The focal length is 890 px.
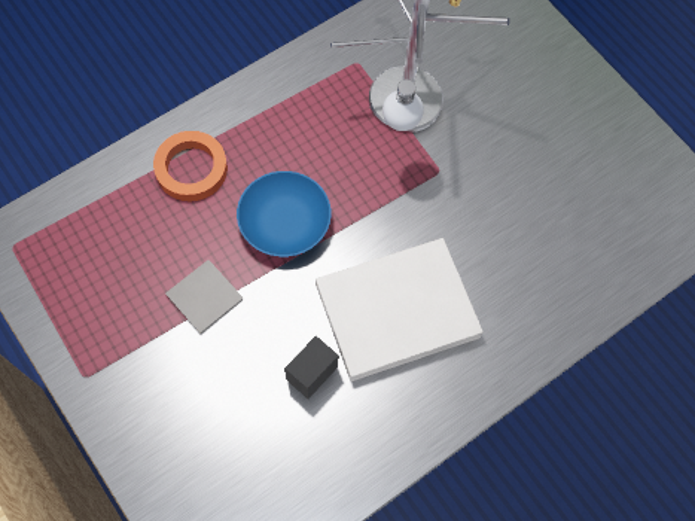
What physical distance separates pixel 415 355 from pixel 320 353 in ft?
0.47

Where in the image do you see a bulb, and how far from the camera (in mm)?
(404, 107), 1231 mm

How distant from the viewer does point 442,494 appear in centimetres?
201.1

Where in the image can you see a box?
(398, 308)

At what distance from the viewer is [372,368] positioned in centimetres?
127.3

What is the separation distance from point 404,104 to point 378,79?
0.849ft

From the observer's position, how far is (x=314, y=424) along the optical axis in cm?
127.1

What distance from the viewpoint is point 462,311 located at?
1309 millimetres

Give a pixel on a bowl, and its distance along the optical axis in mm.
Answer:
(283, 213), 1387 mm

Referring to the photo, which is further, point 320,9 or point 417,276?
point 320,9

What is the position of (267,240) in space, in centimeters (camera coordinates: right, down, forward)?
(-12.4, -3.1, 136.7)

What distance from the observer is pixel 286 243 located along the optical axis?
136.8 cm

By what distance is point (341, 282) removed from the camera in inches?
52.03

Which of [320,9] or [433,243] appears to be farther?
[320,9]

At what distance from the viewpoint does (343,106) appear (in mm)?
1467

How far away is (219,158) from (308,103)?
0.18 metres

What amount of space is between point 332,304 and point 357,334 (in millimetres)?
59

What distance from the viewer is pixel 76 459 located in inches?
74.77

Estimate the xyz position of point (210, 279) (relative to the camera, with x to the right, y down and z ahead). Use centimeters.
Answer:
(-20.7, 2.8, 133.8)
